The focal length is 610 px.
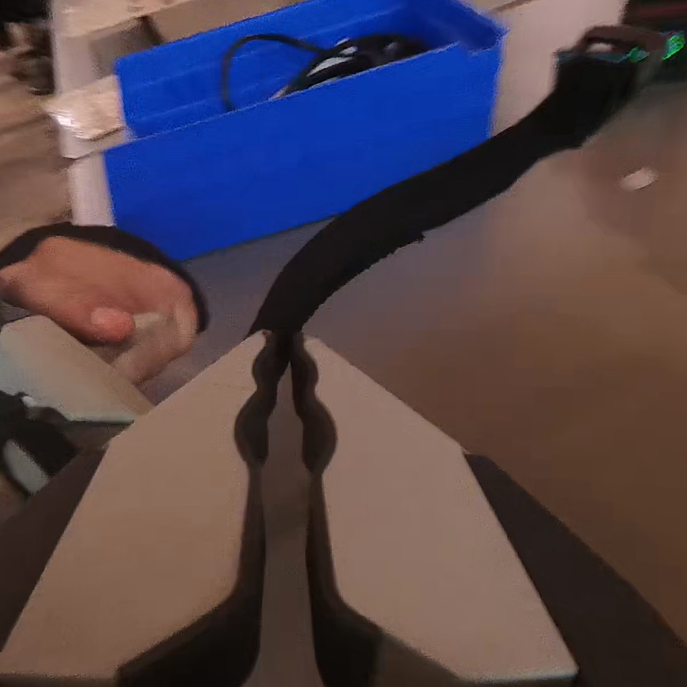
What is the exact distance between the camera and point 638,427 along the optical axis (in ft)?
0.990

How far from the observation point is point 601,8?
706 millimetres

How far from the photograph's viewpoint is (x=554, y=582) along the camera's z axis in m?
0.075

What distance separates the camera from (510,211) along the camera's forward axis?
45.3 centimetres

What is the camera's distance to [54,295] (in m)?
0.218

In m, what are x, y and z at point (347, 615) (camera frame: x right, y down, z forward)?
(0.000, 0.032, 0.068)

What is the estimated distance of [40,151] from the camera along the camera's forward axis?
2.865 m

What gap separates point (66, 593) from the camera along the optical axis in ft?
0.220

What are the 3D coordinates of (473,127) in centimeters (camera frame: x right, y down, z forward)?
(9.1, -15.3, 46.7)

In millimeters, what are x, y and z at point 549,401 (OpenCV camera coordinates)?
(103, 32, 321)

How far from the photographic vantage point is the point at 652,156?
47.6cm

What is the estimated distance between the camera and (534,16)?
728mm
